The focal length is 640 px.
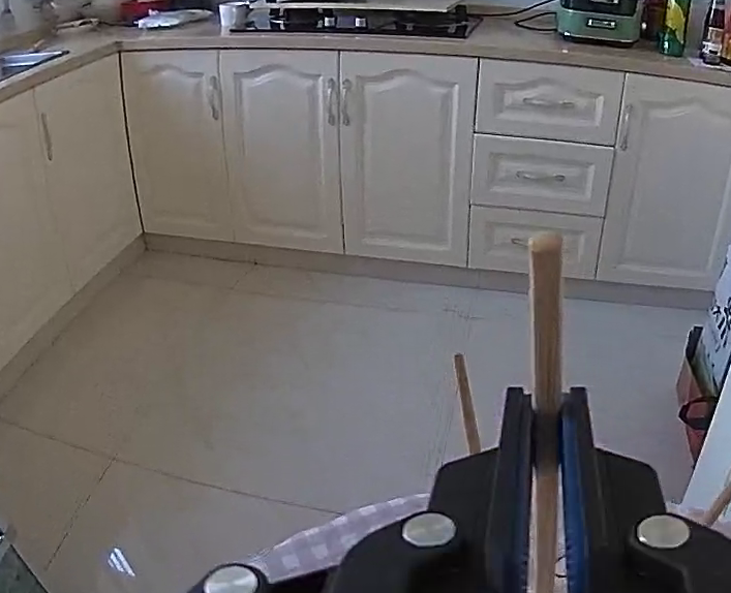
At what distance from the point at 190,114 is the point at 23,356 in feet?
3.014

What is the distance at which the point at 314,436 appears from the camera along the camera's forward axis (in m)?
1.516

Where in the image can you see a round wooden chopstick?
(545,355)

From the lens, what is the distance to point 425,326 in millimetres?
1864

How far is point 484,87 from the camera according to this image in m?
1.671

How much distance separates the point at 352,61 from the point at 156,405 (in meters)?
1.080

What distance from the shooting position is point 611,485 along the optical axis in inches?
3.58

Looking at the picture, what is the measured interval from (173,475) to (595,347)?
1.180m

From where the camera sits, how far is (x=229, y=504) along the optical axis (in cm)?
135.1

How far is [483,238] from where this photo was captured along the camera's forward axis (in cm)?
192.7

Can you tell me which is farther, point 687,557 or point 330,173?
point 330,173

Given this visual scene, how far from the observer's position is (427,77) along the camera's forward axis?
1.704 m

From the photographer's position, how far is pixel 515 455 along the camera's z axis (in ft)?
0.341

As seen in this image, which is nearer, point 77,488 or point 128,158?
point 77,488

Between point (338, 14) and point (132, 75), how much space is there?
725 mm

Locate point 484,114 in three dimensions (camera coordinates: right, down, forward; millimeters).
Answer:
(321, -510, 1714)

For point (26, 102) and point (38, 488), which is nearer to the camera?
point (38, 488)

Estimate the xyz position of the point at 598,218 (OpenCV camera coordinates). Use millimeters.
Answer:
(680, -230, 1781)
